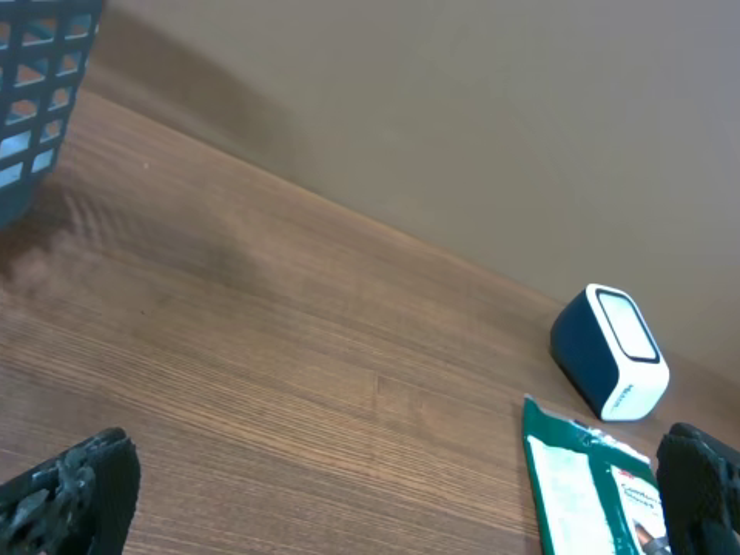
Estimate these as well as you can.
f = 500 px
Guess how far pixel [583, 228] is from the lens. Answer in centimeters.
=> I'd say 62.7 centimeters.
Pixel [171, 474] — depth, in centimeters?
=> Somewhere near 25.5 centimeters.
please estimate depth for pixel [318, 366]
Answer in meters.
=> 0.367 meters from the camera.
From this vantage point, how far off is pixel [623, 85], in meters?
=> 0.534 meters.
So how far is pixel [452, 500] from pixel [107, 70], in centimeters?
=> It comes to 54.7 centimeters.
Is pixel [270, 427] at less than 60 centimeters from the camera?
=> yes
